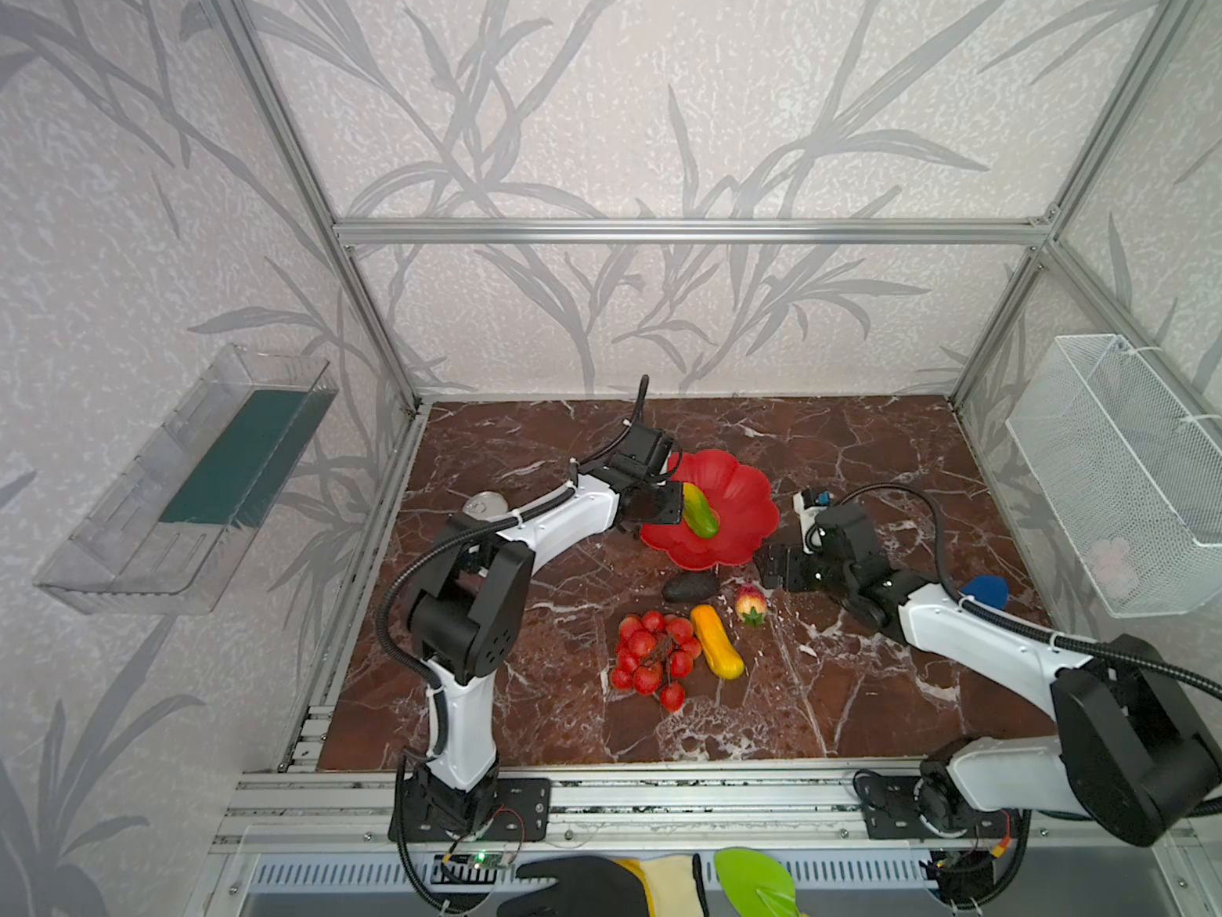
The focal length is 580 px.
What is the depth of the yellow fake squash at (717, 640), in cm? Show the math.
Edges: (698, 603), (736, 678)
Physical size ≈ 12.2 cm
Apparent size = √((736 - 698)² + (678 - 603)²) = 84 px
Distance from the camera = focal length × physical size / apparent size = 580 × 12.2 / 84 = 84.2 cm
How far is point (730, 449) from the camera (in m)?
1.153
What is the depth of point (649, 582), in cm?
96.9
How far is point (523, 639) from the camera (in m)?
0.906
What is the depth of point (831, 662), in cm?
88.6
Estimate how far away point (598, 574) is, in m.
0.979
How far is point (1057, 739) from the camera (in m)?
0.467
